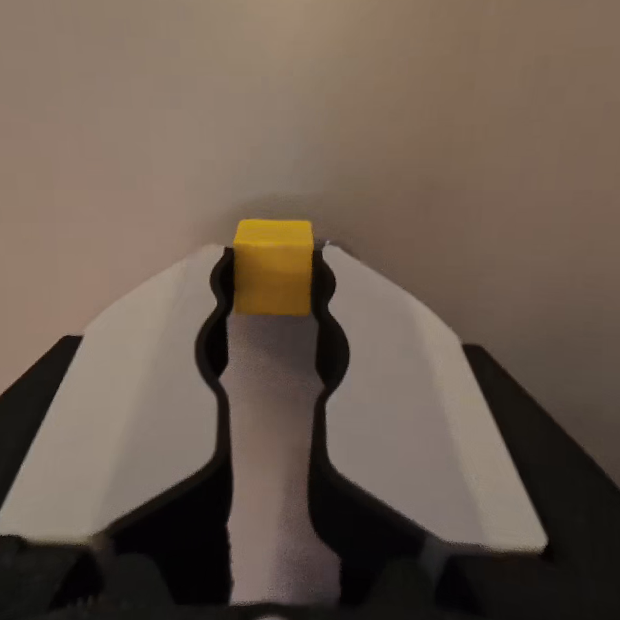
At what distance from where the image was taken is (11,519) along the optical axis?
6.3 cm

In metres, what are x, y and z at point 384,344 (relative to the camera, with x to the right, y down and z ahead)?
(0.013, 0.006, 0.095)

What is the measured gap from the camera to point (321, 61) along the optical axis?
0.531ft

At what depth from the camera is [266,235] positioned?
132 mm

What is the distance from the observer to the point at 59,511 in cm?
6.4

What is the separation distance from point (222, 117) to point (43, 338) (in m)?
0.106

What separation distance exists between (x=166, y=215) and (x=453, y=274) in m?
0.103

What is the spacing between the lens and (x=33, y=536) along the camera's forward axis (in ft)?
0.201

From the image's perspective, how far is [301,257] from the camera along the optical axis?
0.420 feet

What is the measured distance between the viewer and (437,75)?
16.5 centimetres

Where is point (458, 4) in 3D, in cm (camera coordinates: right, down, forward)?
(4.4, -9.4, 15.8)

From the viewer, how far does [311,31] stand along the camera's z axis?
0.159 metres
